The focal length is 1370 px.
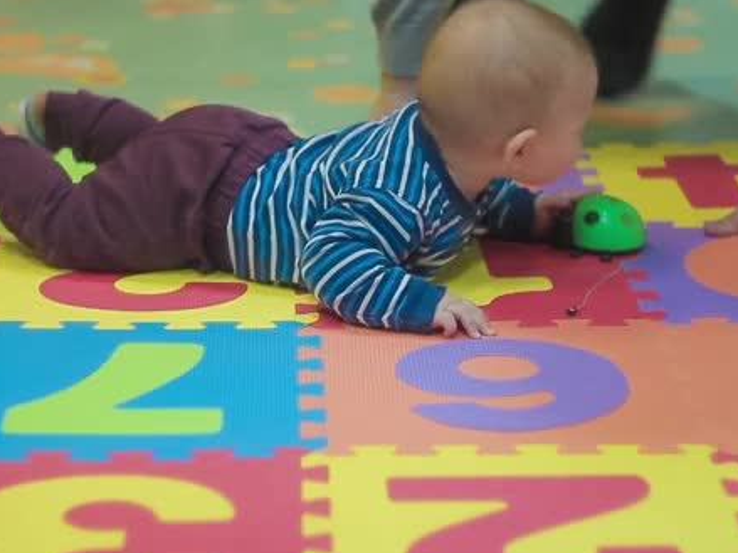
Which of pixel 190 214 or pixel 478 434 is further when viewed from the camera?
pixel 190 214

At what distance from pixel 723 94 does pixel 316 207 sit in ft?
2.58

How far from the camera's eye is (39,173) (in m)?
1.25

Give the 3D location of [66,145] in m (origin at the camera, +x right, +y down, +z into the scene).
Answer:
(-0.30, -0.13, 1.37)

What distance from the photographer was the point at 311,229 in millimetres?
1177

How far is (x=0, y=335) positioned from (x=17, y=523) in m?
0.27

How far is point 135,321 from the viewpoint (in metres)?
1.14

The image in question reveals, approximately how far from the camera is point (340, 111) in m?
1.65

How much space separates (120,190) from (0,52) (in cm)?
72

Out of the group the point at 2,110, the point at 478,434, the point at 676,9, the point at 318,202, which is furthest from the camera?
the point at 676,9

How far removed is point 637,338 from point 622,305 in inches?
2.6

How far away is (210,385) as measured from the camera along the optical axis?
41.1 inches

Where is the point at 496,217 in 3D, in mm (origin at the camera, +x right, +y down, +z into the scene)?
(124, -57, 1325)

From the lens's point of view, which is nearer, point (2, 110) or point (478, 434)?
point (478, 434)

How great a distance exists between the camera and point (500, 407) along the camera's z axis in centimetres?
103

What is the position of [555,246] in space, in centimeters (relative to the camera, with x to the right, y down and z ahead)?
(18, -3, 132)

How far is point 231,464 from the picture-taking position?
948mm

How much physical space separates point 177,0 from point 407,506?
4.43 feet

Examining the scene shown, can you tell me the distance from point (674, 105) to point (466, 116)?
667 millimetres

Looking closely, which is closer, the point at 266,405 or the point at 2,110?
the point at 266,405

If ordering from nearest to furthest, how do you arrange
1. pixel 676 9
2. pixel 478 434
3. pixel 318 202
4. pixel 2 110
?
1. pixel 478 434
2. pixel 318 202
3. pixel 2 110
4. pixel 676 9

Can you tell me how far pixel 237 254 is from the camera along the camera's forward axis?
1214 millimetres

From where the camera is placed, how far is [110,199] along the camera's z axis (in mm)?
1221
